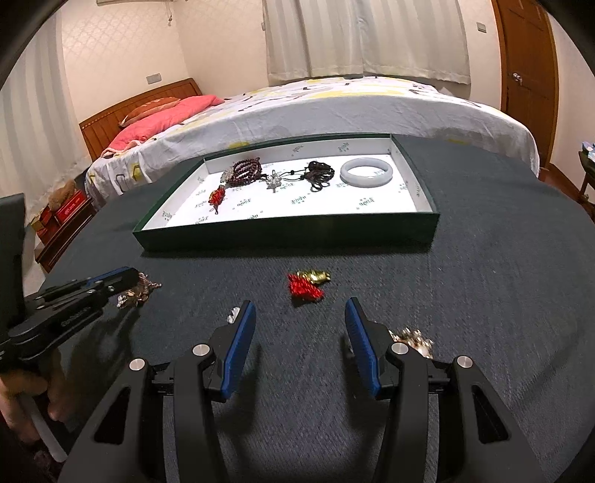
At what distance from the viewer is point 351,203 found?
0.780 ft

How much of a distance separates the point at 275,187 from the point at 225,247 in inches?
4.64

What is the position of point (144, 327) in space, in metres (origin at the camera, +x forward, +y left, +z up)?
(0.166, 0.145, -0.073)

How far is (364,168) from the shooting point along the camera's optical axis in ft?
0.958

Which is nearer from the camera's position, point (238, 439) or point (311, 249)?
point (238, 439)

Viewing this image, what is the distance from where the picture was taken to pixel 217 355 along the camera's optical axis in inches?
2.94

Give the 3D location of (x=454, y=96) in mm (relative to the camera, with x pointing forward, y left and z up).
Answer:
(1227, -1271, 1263)

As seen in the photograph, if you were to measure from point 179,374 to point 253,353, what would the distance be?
3.34 inches

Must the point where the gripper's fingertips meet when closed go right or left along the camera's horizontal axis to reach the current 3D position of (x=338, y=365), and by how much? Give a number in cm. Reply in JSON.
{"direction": "right", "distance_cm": 2.2}

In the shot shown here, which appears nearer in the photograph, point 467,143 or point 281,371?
point 281,371

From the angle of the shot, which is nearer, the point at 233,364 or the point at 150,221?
the point at 233,364

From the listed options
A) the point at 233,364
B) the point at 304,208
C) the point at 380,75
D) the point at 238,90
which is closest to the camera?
the point at 233,364

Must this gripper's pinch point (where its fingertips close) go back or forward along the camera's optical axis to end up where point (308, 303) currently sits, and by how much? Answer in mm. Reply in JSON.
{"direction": "forward", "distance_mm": 33}

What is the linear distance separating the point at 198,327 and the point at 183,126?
0.975 m

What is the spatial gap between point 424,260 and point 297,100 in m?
0.523

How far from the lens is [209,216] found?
0.901 ft

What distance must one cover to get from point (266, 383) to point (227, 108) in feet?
3.613

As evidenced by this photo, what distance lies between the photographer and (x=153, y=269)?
0.726 feet

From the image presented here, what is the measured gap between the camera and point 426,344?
11.2 centimetres

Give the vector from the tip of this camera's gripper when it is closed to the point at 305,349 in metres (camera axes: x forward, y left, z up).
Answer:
(0.007, -0.002, -0.028)

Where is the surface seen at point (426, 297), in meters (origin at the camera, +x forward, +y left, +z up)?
(0.145, -0.091, -0.035)

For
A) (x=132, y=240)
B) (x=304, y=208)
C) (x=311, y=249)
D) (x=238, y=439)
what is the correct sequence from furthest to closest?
(x=132, y=240)
(x=304, y=208)
(x=311, y=249)
(x=238, y=439)

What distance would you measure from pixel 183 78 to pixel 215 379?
260.4cm

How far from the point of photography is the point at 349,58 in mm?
1257

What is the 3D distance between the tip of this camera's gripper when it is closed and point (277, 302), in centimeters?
4.2

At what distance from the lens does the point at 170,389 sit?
61mm

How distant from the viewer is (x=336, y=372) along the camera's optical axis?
4.79 inches
